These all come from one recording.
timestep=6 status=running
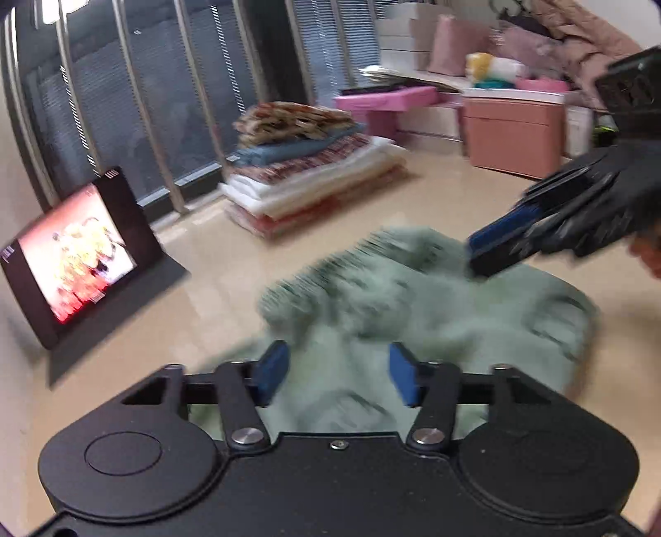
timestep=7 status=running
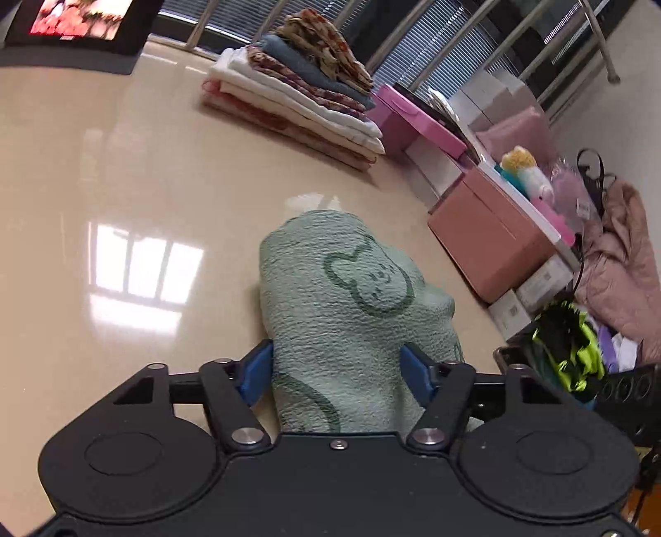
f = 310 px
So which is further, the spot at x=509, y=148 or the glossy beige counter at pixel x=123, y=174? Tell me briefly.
That would be the spot at x=509, y=148.

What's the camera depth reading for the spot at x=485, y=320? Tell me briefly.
Somewhere near 0.380 m.

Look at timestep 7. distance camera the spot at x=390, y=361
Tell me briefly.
Roughly 0.157 m.

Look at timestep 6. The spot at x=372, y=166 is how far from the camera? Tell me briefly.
About 0.466 m.

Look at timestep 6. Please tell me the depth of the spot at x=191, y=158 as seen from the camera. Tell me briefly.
0.612 m, roughly.

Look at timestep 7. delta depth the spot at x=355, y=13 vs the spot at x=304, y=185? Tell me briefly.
The spot at x=355, y=13 is 0.221 m farther back.

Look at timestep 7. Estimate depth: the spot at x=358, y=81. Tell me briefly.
Roughly 0.408 m.

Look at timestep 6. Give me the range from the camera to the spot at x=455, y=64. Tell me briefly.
About 0.536 m from the camera.

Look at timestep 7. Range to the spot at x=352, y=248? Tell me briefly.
About 0.176 m.

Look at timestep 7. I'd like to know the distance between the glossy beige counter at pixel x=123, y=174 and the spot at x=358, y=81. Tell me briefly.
Close to 0.368 m.

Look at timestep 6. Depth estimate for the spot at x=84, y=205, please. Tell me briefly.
That's 0.376 m.

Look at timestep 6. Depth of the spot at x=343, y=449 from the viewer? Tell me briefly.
0.057 m or so.

